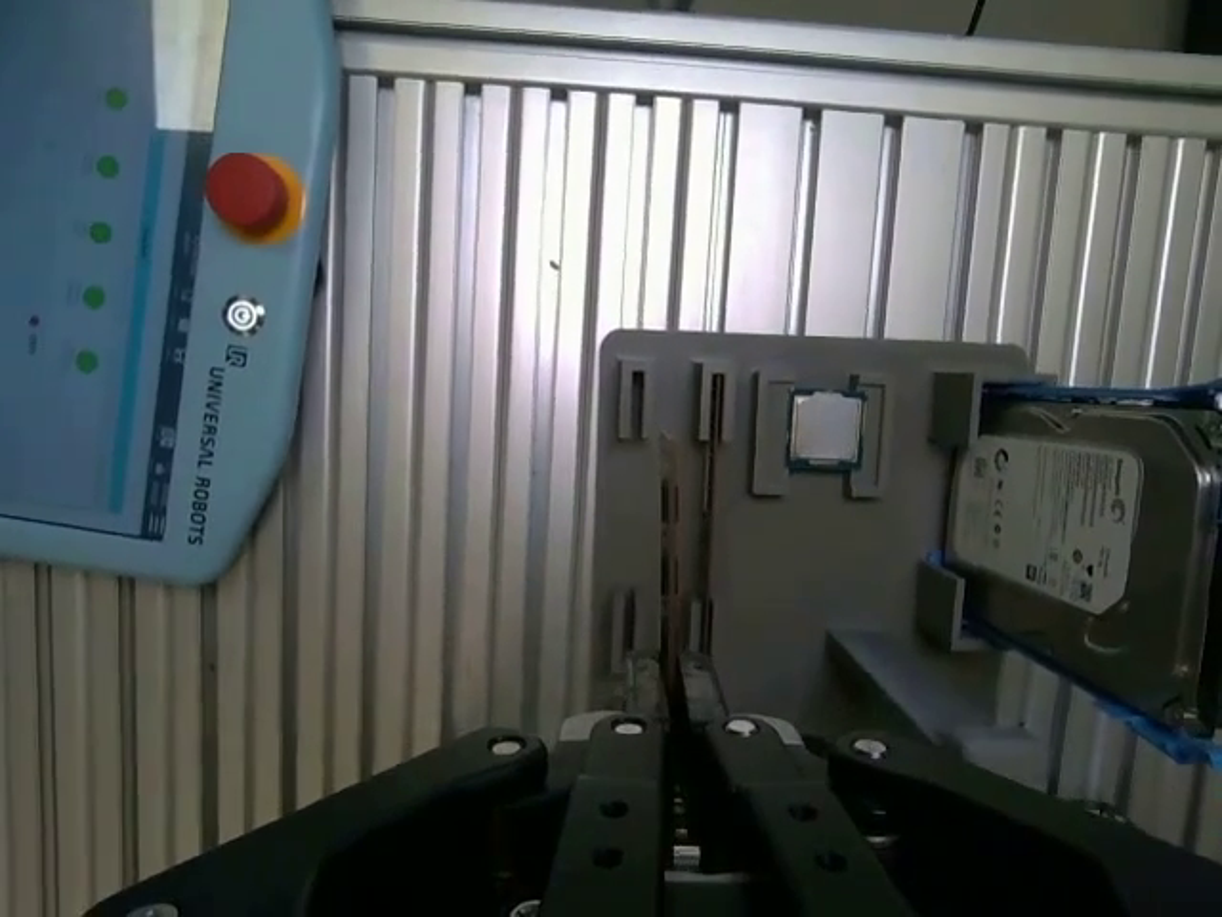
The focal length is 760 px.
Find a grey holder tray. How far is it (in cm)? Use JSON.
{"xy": [802, 631], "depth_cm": 37.0}
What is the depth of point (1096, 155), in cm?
36.0
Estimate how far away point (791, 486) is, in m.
0.362
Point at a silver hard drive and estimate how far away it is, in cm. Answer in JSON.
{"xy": [1068, 533], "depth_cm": 27.7}
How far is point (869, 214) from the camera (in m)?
0.358
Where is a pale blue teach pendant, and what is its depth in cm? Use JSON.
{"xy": [153, 289], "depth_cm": 32.1}
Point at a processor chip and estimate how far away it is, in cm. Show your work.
Position in the image: (827, 428)
Endpoints: (824, 466), (826, 391)
Span in pixels = √((826 − 824)² + (466 − 391)²) = 75 px
Physical span ≈ 3.4 cm
Depth = focal length × physical span ÷ span in pixels = 760 × 3.4 ÷ 75 = 34.5 cm
